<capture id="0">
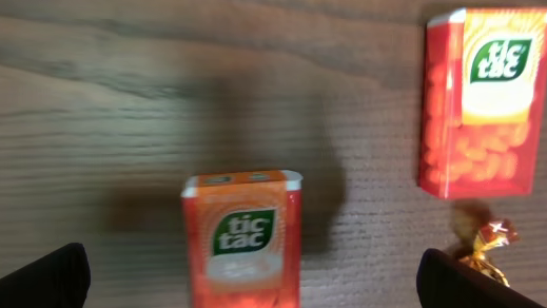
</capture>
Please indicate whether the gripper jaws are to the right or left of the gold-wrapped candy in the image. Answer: left
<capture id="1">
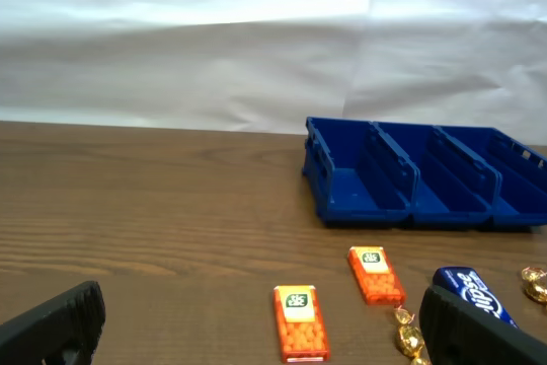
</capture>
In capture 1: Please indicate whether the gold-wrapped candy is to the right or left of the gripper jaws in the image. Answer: right
